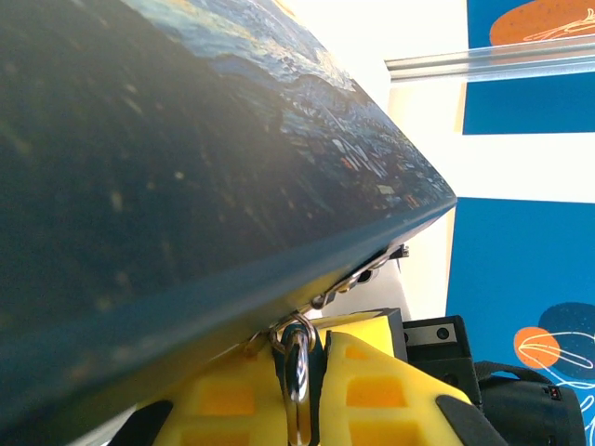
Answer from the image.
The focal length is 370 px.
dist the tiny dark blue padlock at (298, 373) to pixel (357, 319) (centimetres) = 6.7
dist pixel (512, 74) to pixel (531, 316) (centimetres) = 40.5
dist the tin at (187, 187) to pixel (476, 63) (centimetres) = 72.1
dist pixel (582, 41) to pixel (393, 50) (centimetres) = 28.5
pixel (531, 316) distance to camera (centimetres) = 56.9
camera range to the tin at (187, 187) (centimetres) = 5.5
